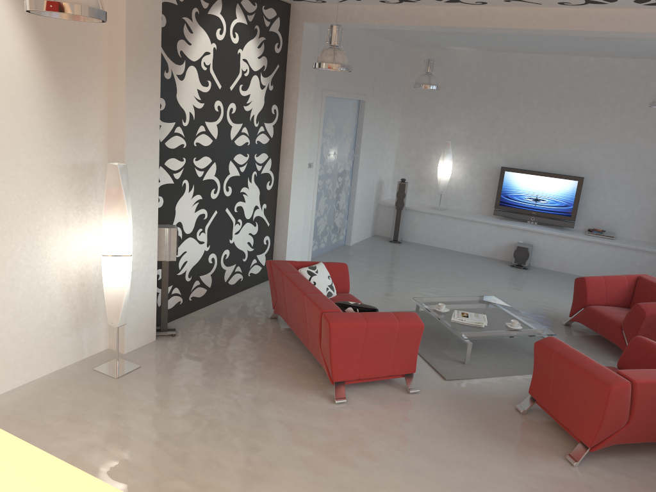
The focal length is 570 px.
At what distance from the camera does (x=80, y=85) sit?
4.48 meters

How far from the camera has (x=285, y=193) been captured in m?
7.39

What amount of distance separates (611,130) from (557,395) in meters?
6.39

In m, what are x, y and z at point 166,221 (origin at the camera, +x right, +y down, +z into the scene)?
(-1.61, -0.25, 5.66)

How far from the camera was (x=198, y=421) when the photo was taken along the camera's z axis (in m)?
4.27

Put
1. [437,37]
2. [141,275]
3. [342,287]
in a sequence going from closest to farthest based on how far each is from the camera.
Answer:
[141,275], [342,287], [437,37]

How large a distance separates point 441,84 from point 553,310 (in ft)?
16.1

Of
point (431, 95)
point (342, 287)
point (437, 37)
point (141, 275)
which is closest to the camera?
point (141, 275)

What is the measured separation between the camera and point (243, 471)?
12.3 ft

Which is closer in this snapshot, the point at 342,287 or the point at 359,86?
the point at 342,287

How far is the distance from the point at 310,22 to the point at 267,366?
411cm

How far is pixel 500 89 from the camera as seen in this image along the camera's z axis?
1002cm

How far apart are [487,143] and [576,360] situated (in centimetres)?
664

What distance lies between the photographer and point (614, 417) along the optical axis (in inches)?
159

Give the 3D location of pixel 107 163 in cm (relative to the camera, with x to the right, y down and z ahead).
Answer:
(-173, -65, 448)

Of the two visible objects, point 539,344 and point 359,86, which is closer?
point 539,344

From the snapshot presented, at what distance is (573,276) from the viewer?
30.6ft

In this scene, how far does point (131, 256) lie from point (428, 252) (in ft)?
20.7

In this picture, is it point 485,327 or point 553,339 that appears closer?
point 553,339

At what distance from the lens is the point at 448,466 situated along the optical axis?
4.02 metres

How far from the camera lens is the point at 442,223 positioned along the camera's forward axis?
10316mm

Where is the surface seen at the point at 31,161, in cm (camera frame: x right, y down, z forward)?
(-221, -63, 423)

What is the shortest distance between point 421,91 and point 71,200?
760cm
